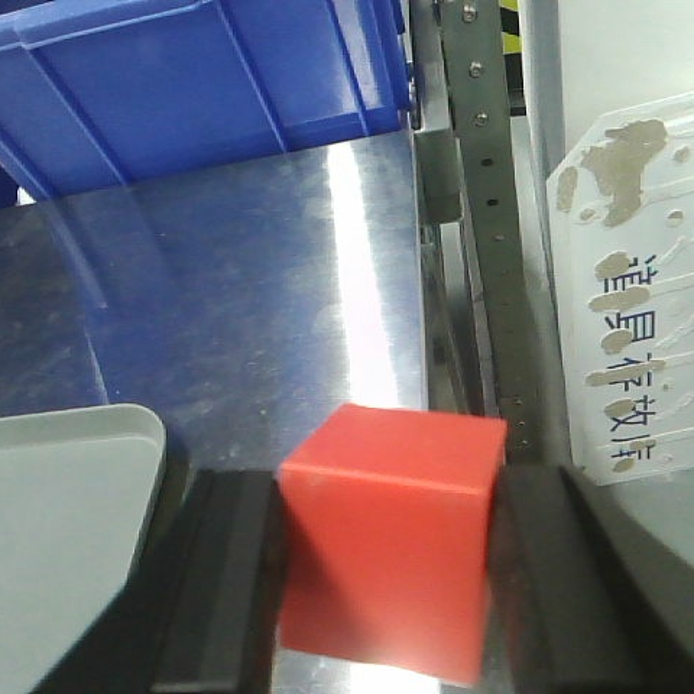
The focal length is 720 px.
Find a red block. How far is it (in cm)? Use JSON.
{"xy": [388, 490], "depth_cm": 10.7}
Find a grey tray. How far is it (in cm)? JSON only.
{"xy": [36, 499], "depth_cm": 36.4}
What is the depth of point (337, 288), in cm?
42.6
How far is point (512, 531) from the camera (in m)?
0.10
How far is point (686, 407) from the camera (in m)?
1.05
